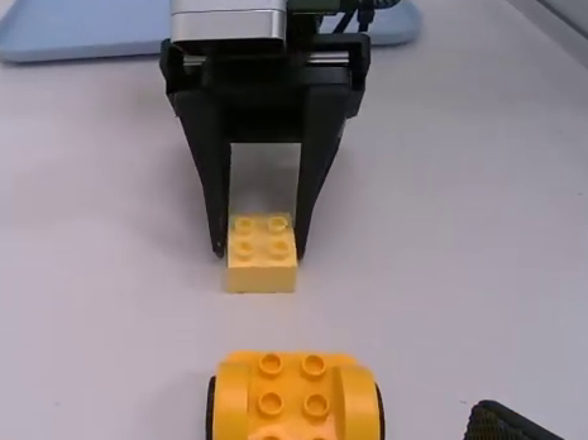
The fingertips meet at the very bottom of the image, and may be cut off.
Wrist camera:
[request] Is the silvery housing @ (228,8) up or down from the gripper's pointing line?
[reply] It's up.
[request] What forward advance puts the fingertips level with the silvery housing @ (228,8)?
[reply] Still 12 cm.
